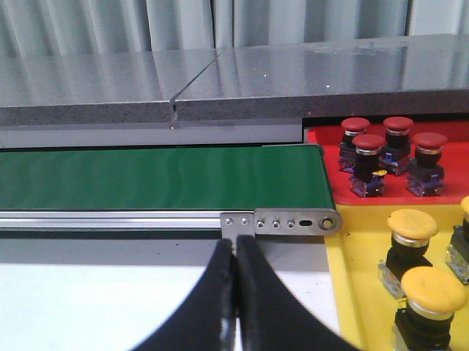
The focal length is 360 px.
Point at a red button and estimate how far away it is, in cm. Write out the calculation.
Location: (354, 123)
Endpoints: (341, 124), (369, 124)
Span in the image = 369 - 341 = 28 px
True span: about 3.7 cm
Depth = focal length * true span / span in the image = 360 * 3.7 / 28 = 47.6 cm
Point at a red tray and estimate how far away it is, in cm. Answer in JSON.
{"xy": [327, 135], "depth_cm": 62.0}
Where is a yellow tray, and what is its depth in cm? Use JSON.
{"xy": [367, 308], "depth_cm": 31.5}
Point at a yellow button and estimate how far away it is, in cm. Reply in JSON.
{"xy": [411, 223], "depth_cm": 29.5}
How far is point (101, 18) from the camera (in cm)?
123.8
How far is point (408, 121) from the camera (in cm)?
49.2
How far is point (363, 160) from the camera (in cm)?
45.1
